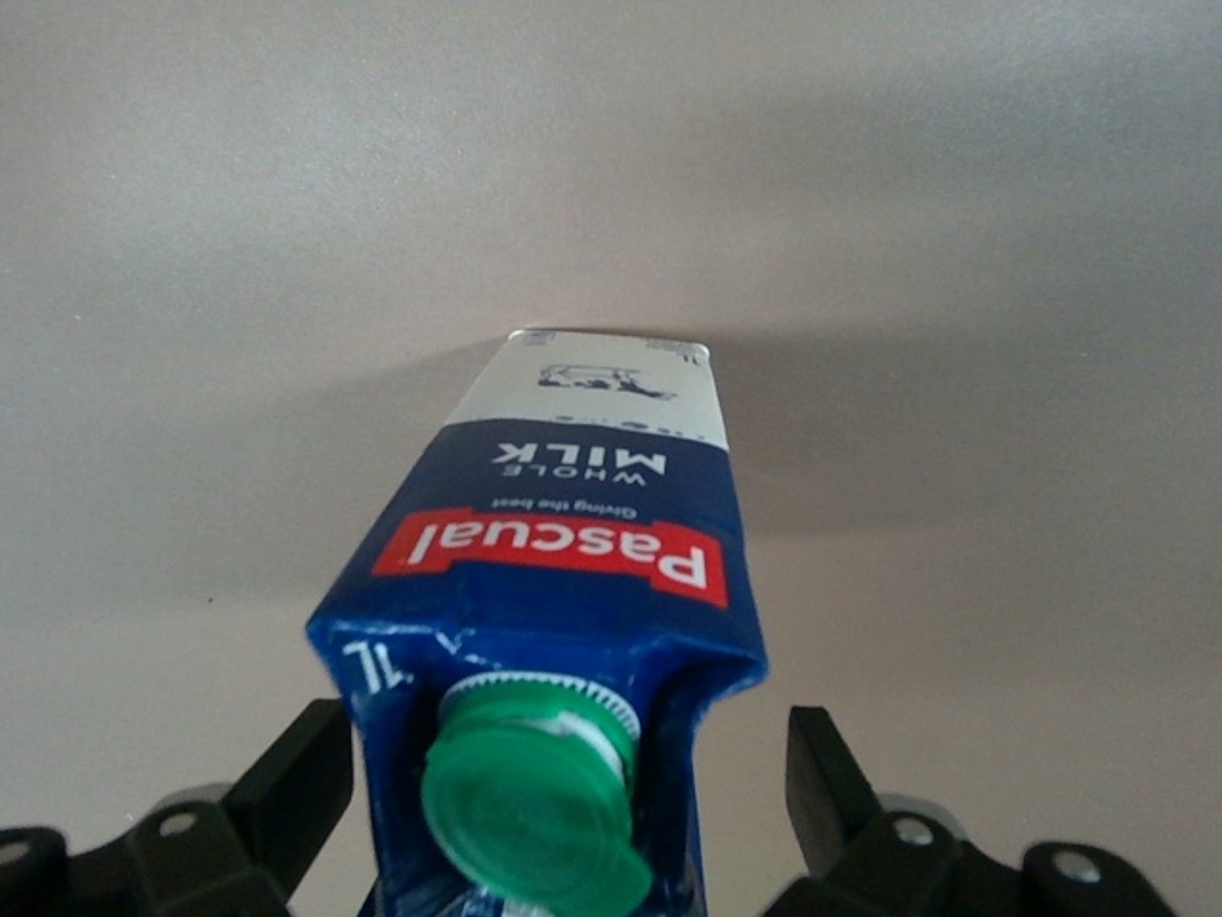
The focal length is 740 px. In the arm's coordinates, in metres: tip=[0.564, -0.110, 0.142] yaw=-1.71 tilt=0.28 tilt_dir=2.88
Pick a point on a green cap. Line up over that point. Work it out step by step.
Green cap: at (531, 759)
Spot straight below the gripper: (602, 494)
Gap right in the picture ~ 0.001 m
Gap up in the picture ~ 0.048 m, after correcting for the viewing angle (in raw pixels, the point is below the landing spot)
Picture right, in the arm's axes = (cos(yaw), sin(yaw)) = (cos(-1.71), sin(-1.71)) = (-0.139, -0.990)
Picture up, in the arm's axes = (-sin(yaw), cos(yaw)) = (0.990, -0.139)
Move = gap right * picture right + gap up * picture up = 0.001 * (-0.139, -0.990) + 0.048 * (0.990, -0.139) = (0.047, -0.008) m
New position = tip + move = (0.564, -0.110) + (0.047, -0.008) = (0.611, -0.118) m
Distance to move = sqrt(0.047**2 + (-0.008)**2) = 0.048 m
Lined up to begin with (within 0.02 m)? 0.048 >= 0.02, so no
